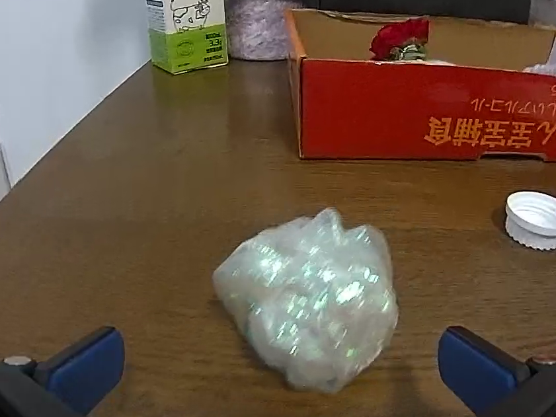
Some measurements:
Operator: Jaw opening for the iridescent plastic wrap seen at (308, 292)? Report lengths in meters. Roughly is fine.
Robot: 0.06 m
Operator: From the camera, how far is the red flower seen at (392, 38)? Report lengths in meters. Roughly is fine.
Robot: 0.36 m
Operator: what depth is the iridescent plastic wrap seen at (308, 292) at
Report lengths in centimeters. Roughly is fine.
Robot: 15 cm
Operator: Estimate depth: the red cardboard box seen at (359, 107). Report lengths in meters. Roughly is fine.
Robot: 0.31 m
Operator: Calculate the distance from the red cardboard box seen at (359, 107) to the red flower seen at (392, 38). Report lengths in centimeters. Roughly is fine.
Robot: 9 cm
